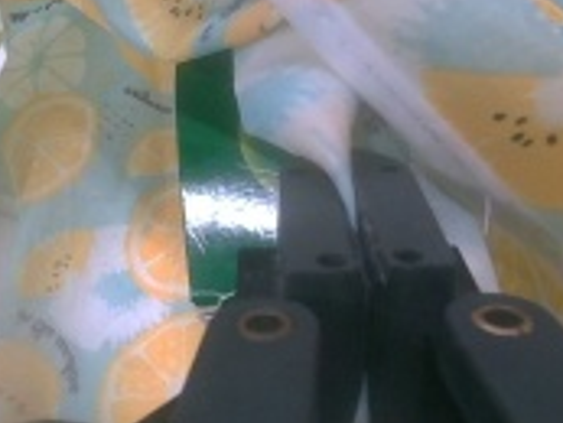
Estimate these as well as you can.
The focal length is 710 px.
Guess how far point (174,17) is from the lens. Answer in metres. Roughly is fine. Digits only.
0.15

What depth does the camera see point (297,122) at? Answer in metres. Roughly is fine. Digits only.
0.12

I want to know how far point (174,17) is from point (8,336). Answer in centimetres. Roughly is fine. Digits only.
14

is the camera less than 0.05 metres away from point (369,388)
No.

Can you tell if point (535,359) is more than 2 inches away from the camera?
Yes.

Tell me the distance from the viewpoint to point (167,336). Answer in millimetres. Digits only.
221

